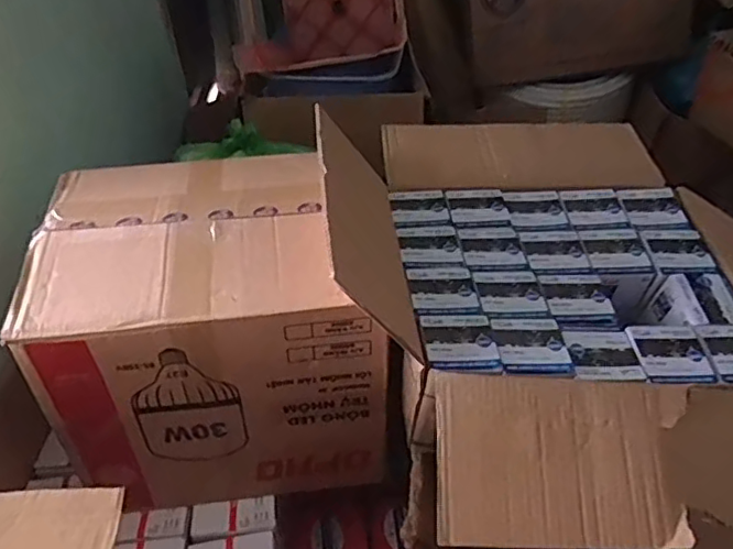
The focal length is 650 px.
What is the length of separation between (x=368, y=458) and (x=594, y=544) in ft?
1.171

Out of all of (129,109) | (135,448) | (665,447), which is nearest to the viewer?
(665,447)

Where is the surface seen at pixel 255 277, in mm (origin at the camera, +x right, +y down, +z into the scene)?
(-129, 4, 759)

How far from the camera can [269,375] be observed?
0.791 metres

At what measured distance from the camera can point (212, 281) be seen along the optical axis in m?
0.751

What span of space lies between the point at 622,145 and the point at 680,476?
1.798 feet

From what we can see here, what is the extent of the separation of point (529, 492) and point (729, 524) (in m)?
0.232

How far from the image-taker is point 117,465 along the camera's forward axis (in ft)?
2.806

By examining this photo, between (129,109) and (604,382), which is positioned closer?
(604,382)

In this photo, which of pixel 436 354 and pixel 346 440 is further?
pixel 346 440

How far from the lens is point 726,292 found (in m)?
0.872

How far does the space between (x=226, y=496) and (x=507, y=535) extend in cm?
46.1

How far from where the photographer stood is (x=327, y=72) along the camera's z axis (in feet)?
4.670

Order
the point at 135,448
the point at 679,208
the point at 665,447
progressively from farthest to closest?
the point at 679,208
the point at 135,448
the point at 665,447

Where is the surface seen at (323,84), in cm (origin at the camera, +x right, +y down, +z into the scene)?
(-9.6, -42.1, 143.8)

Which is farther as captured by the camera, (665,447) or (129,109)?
(129,109)

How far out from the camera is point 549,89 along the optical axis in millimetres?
2048

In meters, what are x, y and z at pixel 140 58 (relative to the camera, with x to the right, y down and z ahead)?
(-0.674, -0.643, 1.933)

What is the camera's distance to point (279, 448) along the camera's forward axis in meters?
0.894

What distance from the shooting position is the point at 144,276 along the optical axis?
75.0 cm

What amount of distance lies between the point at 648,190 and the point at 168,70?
1.534m

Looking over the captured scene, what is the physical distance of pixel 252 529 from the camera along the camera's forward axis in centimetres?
90.9

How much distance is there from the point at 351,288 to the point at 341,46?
1267 mm
